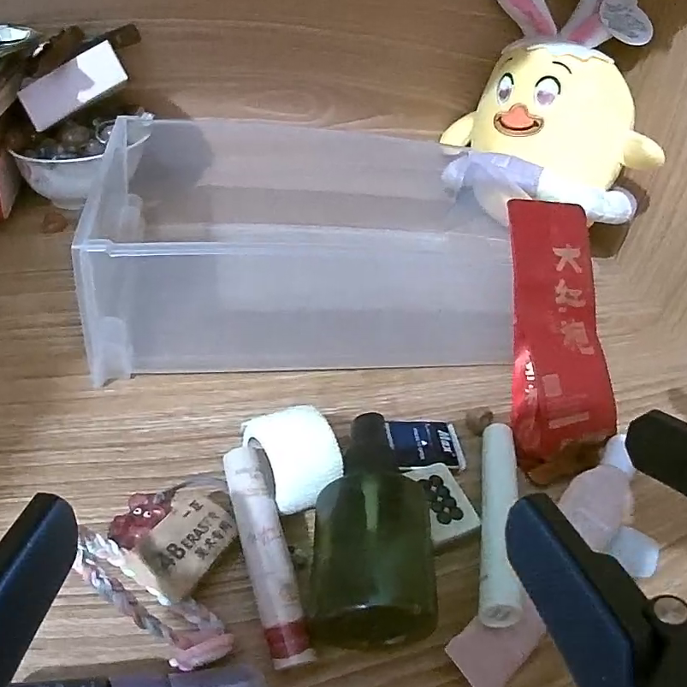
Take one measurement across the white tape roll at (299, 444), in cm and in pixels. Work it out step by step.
True size ≈ 2.6 cm
Opposite edges: (270, 469), (334, 435)
Size in pixels = √((334 - 270)² + (469 - 435)²) = 72 px
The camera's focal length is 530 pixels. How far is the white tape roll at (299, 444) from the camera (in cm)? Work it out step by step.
Distance from the camera = focal length × true size / size in pixels = 530 × 2.6 / 72 = 19.1 cm
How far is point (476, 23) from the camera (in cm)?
39.3
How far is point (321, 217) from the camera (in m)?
0.38
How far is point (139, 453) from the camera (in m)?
0.21
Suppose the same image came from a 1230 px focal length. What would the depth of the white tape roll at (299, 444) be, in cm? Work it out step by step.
Distance from the camera = focal length × true size / size in pixels = 1230 × 2.6 / 72 = 44.4 cm
